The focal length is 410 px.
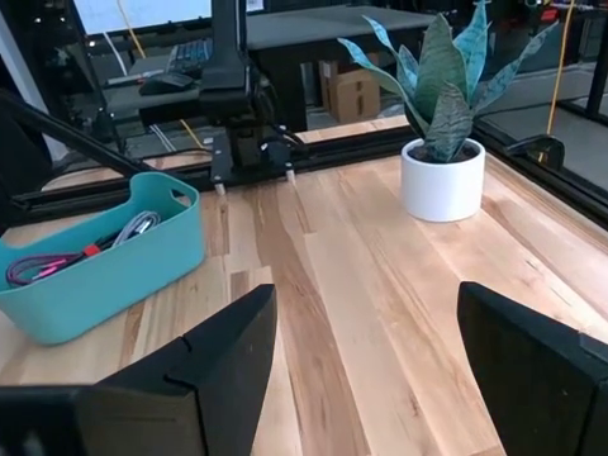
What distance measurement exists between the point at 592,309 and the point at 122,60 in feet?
9.842

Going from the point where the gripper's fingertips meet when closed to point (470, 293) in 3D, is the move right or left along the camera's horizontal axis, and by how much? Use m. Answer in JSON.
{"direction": "right", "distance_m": 0.021}

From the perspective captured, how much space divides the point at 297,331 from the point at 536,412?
306mm

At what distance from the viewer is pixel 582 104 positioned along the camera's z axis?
9.702ft

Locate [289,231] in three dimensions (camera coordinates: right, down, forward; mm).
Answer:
(-16, 4, 505)

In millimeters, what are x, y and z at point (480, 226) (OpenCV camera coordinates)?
(204, -2, 460)

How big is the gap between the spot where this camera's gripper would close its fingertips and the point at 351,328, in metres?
0.261

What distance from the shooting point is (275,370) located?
334 mm

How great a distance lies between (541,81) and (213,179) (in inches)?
140.60

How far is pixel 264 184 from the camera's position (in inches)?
24.57

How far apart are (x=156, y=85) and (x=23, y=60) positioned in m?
2.786

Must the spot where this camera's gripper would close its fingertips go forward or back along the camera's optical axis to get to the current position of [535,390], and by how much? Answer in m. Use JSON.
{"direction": "back", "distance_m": 0.039}

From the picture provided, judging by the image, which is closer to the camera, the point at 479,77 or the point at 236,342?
the point at 236,342

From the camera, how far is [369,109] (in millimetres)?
3159

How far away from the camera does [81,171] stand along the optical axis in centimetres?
74.5

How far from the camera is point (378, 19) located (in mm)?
1046

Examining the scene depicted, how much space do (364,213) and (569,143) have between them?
8.581ft

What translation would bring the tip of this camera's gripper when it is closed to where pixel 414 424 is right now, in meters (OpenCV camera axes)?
(0.058, 0.117, 0.169)

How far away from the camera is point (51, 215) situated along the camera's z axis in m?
0.606

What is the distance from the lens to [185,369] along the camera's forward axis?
63mm

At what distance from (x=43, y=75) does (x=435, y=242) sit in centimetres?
355.7

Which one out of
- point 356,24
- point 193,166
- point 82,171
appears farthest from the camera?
point 356,24

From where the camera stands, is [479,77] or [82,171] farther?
[82,171]

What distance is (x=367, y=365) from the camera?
323 millimetres

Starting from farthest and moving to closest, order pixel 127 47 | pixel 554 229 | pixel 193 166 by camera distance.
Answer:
pixel 127 47
pixel 193 166
pixel 554 229

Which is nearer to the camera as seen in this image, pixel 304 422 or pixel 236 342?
pixel 236 342

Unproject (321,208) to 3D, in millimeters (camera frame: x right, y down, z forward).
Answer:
(24, -26, 543)
